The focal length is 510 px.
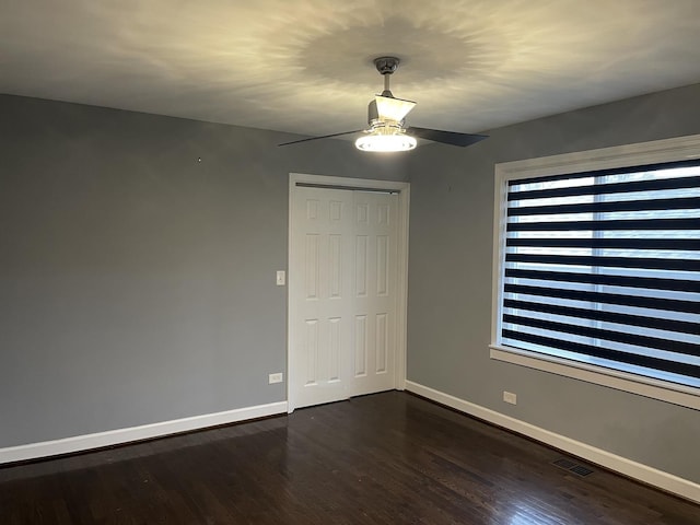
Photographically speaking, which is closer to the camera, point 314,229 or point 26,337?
point 26,337

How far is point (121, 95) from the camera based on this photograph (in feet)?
11.1

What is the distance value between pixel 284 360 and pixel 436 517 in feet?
6.83

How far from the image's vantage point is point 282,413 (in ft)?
14.9

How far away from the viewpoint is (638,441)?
131 inches

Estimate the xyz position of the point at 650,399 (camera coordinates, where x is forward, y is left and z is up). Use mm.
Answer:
(3260, -1907, -872)

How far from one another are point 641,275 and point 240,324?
3.02 meters

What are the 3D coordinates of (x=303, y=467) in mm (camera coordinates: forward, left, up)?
(3482, 316, -1392)

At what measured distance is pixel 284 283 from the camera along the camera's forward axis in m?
4.54

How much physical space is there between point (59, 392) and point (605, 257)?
3.92 m

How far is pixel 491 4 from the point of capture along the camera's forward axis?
2031 millimetres

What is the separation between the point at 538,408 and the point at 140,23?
3.64m

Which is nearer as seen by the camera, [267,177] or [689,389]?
[689,389]

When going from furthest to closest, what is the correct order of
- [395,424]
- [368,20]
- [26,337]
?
[395,424] > [26,337] > [368,20]

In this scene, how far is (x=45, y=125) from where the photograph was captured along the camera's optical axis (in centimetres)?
350

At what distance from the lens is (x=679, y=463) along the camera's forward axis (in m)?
3.12

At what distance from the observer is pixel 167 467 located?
3461 millimetres

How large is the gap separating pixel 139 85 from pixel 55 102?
82 cm

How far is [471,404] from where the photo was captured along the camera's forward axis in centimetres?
453

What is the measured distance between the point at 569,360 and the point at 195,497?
2721 millimetres

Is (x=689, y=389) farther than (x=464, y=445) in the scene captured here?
No

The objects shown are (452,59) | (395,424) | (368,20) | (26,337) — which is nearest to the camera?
(368,20)

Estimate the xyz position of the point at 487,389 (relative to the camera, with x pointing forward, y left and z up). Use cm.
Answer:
(439, -117, -109)
